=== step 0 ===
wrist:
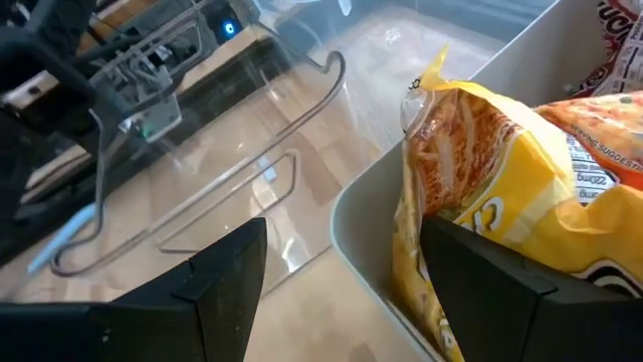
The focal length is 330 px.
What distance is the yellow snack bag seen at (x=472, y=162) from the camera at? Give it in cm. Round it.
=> 9 cm
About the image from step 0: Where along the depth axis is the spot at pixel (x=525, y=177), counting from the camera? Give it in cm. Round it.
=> 8 cm
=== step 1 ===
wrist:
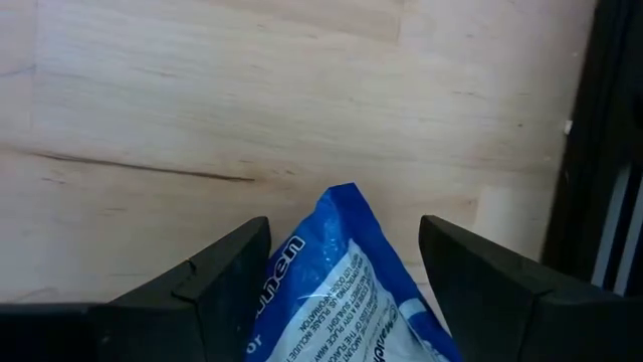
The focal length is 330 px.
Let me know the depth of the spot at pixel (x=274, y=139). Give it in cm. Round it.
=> 10 cm
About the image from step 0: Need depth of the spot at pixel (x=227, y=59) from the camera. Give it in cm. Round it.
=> 42 cm
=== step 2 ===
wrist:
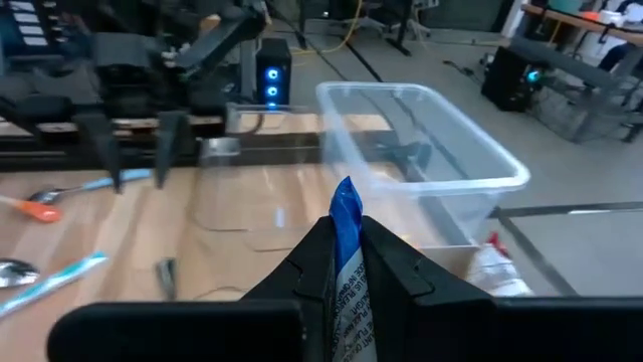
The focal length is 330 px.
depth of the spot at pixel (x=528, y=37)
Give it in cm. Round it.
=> 311 cm
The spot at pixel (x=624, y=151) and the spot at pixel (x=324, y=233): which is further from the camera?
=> The spot at pixel (x=624, y=151)
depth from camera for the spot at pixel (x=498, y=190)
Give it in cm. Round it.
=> 32 cm
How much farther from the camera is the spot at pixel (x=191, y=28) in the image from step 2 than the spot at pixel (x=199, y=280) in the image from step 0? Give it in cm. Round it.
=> 35 cm
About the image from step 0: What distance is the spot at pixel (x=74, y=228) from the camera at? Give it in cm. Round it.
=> 35 cm
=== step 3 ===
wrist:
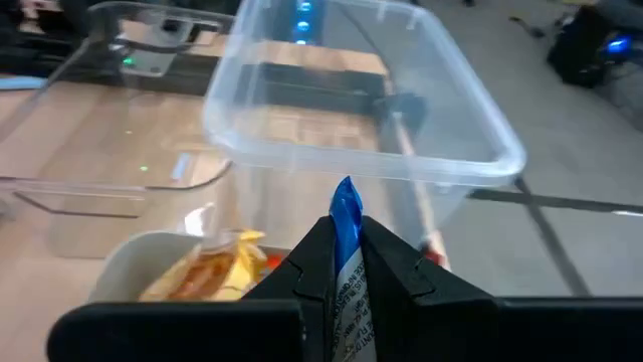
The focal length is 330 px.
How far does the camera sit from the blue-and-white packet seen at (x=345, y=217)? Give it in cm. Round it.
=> 10 cm
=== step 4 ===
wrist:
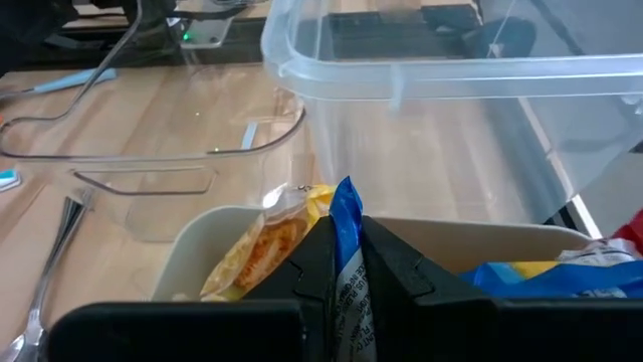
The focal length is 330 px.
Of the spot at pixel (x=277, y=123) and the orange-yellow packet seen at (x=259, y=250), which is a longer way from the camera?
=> The spot at pixel (x=277, y=123)
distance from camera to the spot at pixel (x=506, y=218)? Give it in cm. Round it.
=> 24 cm
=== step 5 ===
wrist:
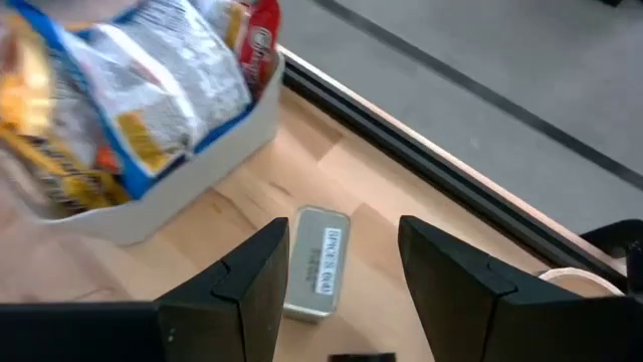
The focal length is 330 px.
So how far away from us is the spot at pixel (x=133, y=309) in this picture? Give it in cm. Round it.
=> 3 cm
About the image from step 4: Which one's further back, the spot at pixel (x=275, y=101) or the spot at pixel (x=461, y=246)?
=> The spot at pixel (x=275, y=101)
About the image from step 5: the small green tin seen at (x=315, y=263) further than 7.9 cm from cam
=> Yep
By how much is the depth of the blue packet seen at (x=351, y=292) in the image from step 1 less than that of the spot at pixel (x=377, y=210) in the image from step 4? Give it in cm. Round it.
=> 16 cm
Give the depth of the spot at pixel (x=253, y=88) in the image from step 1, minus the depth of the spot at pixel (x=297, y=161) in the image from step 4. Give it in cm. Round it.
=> -19 cm
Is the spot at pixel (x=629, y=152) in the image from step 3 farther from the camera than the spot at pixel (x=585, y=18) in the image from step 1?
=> Yep
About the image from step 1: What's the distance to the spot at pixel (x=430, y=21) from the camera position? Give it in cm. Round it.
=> 11 cm
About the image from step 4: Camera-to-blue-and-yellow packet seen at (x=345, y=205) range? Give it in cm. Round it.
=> 10 cm
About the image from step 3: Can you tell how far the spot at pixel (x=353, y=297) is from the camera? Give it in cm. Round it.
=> 9 cm
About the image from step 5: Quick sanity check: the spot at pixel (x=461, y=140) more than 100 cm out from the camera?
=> Yep
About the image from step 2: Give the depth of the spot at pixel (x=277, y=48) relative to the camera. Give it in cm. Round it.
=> 222 cm
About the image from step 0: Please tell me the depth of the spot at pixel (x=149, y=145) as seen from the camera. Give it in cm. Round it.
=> 37 cm
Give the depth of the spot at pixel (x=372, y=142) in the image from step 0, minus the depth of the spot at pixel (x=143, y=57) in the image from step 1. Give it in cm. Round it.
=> 17 cm
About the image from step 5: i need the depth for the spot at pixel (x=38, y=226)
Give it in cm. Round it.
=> 26 cm
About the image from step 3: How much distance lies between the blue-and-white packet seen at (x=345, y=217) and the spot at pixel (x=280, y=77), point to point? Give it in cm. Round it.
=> 40 cm
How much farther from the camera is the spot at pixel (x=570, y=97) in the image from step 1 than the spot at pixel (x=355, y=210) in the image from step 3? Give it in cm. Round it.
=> 3 cm
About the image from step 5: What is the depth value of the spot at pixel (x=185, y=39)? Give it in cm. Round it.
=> 21 cm
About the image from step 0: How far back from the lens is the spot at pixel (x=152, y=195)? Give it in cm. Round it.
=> 34 cm
